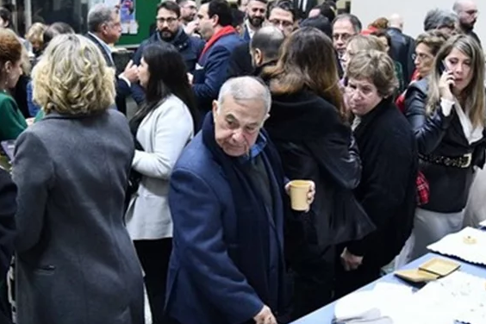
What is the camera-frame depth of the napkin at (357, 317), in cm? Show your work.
Edges: (333, 322), (380, 312)
Actual size parallel to the image plane ≈ 13.7 cm
Size in pixels = √((380 − 333)² + (322 − 312)²) = 48 px
Focal length ≈ 730 px
Distance = focal length × actual size ÷ size in pixels = 730 × 13.7 ÷ 48 = 208.4 cm
